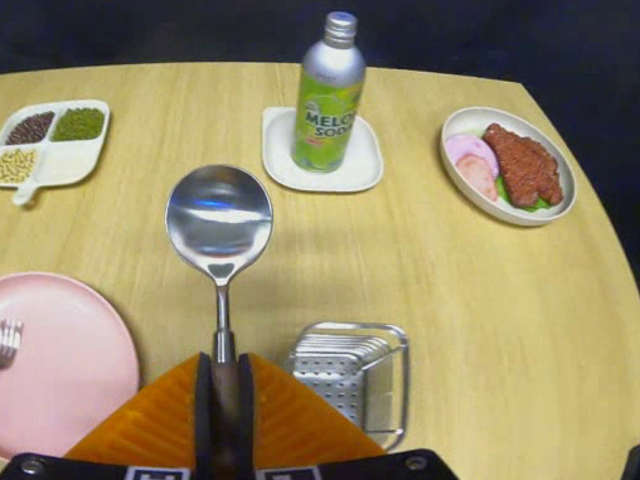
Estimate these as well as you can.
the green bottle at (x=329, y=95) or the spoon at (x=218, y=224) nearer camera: the spoon
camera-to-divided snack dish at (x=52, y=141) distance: 0.415 meters
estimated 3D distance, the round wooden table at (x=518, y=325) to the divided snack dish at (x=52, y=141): 0.581 meters
